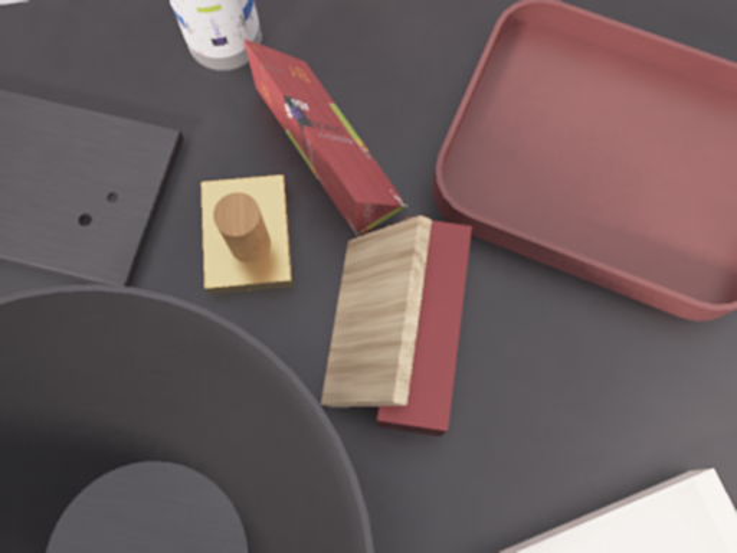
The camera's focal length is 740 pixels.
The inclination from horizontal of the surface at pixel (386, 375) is 55°.
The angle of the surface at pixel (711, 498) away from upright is 1°.
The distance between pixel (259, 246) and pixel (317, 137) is 7cm.
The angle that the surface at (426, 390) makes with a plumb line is 90°.
